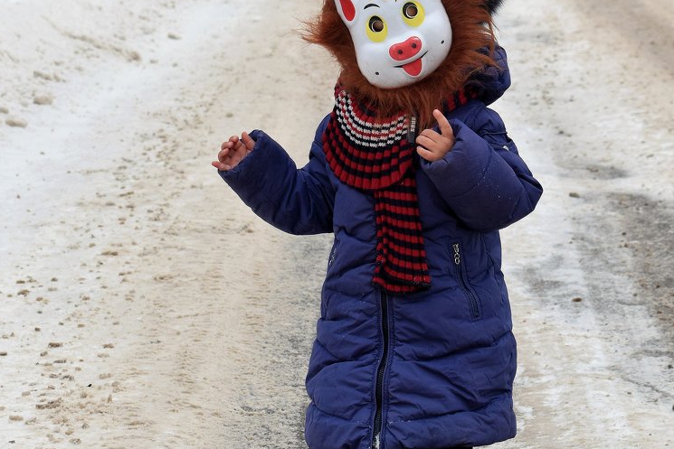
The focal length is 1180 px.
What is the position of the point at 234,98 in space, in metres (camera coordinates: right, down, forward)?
(-0.79, -0.98, 9.25)

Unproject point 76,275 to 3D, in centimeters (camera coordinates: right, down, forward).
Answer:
(-128, 25, 586)

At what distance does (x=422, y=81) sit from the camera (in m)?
3.14

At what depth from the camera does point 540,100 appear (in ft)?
30.9

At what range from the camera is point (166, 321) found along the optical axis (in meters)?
5.30

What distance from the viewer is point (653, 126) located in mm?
8431

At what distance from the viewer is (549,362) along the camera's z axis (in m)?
4.99

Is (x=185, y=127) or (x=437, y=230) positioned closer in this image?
(x=437, y=230)

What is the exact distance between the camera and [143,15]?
12.3 meters

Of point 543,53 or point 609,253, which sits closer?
point 609,253

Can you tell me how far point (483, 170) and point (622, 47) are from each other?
8.32m

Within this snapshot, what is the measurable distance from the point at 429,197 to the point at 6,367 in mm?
2422

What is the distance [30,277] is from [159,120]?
3.14 metres

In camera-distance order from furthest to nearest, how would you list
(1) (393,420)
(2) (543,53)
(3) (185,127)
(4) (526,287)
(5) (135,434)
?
(2) (543,53), (3) (185,127), (4) (526,287), (5) (135,434), (1) (393,420)

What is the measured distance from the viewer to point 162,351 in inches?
196

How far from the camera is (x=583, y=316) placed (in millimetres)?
5462

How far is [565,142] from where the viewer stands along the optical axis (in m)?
8.32

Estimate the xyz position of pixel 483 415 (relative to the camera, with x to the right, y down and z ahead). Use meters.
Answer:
(0.38, 0.49, 3.02)

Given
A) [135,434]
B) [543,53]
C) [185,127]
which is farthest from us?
[543,53]

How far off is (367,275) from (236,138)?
0.52 metres

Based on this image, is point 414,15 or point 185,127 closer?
point 414,15

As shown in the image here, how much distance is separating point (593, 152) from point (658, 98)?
1.37 metres

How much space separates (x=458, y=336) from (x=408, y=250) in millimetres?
256
